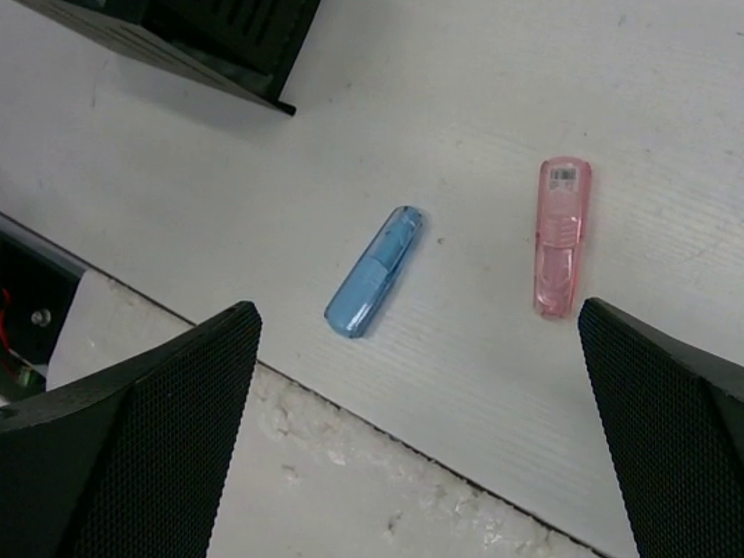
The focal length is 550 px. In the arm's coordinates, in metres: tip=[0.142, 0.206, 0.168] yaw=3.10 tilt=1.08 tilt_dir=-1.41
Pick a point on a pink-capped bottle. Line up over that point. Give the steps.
Pink-capped bottle: pixel (566, 176)
Going straight down, the gripper lands at: (528, 315)
Gap right in the image ≈ 0.025 m
Gap up in the image ≈ 0.072 m
Image right, in the arm's axes = (cos(yaw), sin(yaw)) = (cos(3.10), sin(3.10)) = (-0.999, 0.042)
Image up, in the arm's axes = (-sin(yaw), cos(yaw)) = (-0.042, -0.999)
Move = gap right * image right + gap up * image up = 0.025 * (-0.999, 0.042) + 0.072 * (-0.042, -0.999) = (-0.028, -0.071) m
New position = tip + move = (0.142, 0.206) + (-0.028, -0.071) = (0.114, 0.135) m
Distance to move = sqrt((-0.028)^2 + (-0.071)^2) = 0.076 m
Lined up before the move (within 0.02 m)? 0.076 >= 0.02, so no
